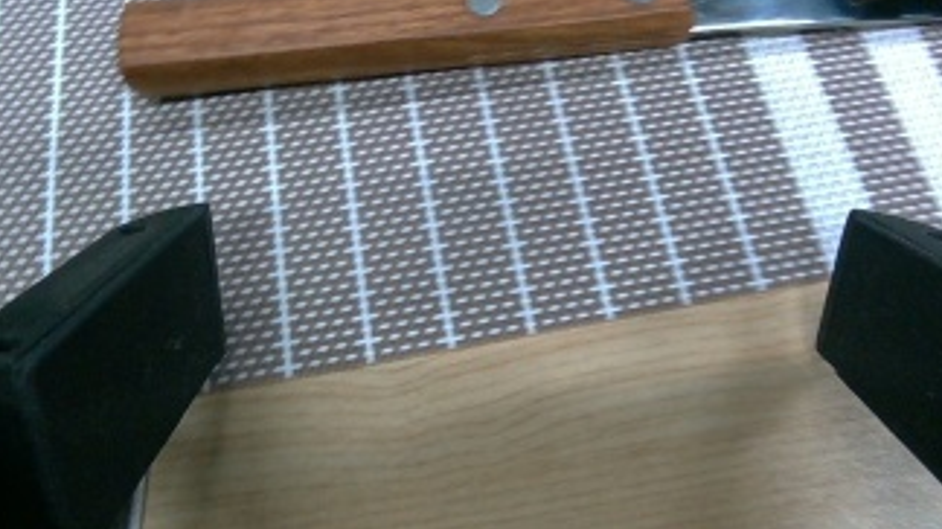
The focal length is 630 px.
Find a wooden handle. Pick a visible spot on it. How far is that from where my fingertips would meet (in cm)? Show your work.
Where the fingertips would meet: at (516, 251), depth ~ 11.4 cm
Wooden handle: at (210, 42), depth ~ 10.1 cm
Ahead = object depth - fingertip depth = 10.1 - 11.4 = -1.3 cm
Right of the fingertips ~ -5.0 cm
Down from the fingertips ~ -3.4 cm
Total distance = sqrt(ahead**2 + right**2 + down**2) = sqrt((-1.3)**2 + (-5.0)**2 + (-3.4)**2) = 6.2 cm
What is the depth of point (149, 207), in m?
0.105
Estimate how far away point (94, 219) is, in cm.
10.4
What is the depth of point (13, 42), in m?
0.115
